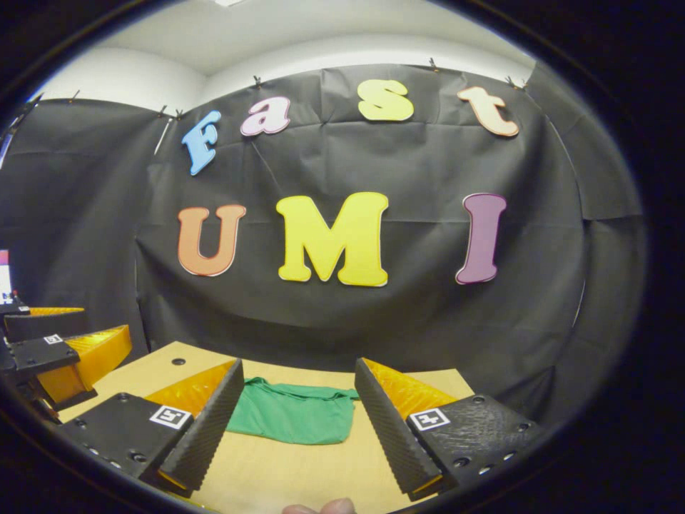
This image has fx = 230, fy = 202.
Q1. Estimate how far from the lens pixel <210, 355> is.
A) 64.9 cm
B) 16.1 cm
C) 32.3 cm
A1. A

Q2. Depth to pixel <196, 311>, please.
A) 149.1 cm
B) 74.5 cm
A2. B

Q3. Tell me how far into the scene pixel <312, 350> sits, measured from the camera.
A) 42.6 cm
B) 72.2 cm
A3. B

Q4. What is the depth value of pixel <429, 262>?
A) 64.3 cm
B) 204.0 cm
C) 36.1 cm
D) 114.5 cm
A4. A

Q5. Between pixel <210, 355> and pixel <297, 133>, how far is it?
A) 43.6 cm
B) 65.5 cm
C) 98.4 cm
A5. C

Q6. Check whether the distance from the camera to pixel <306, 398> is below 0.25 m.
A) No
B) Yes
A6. A

